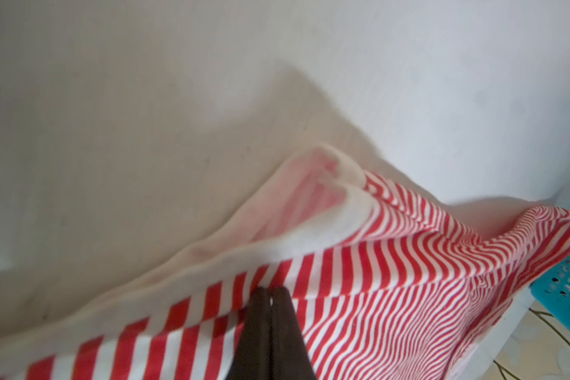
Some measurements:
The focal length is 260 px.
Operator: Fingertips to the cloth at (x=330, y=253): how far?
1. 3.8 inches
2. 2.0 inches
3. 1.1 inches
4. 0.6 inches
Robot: 3.
